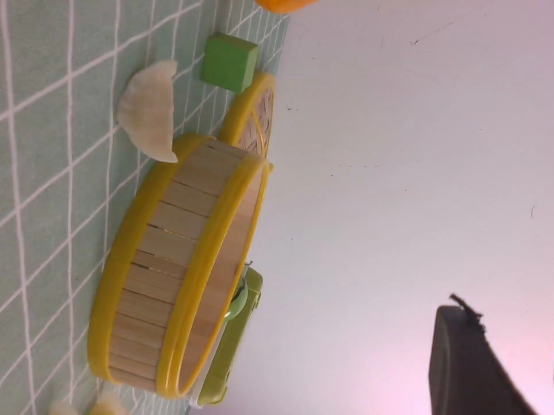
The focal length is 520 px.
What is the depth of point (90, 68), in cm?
25.0
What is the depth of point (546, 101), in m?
0.730
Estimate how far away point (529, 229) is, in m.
0.824
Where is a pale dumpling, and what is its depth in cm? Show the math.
Pixel: (146, 100)
Edge pixels: (117, 111), (173, 111)
Size in the image = 173 - 117 = 56 px
True size ≈ 3.2 cm
Depth = focal length * true size / size in the image = 520 * 3.2 / 56 = 29.7 cm
